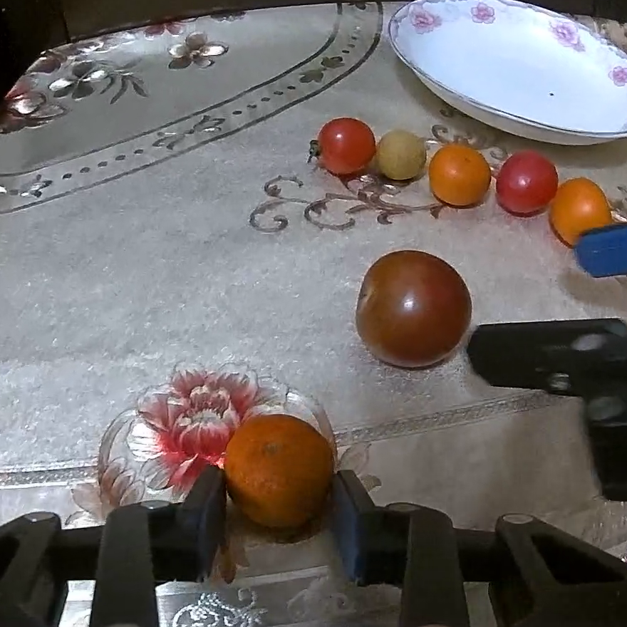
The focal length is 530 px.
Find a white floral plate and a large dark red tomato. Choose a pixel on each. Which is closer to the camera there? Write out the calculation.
White floral plate: pixel (523, 66), depth ≈ 29.4 cm
Large dark red tomato: pixel (415, 308), depth ≈ 17.2 cm
Compare the depths: 17.2 < 29.4
Closer to the camera: large dark red tomato
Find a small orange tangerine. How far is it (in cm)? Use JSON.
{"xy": [281, 470], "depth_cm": 14.1}
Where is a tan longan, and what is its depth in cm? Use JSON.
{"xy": [400, 155], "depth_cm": 23.6}
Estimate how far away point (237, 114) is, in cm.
28.1
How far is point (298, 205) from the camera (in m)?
0.241
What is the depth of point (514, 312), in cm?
20.6
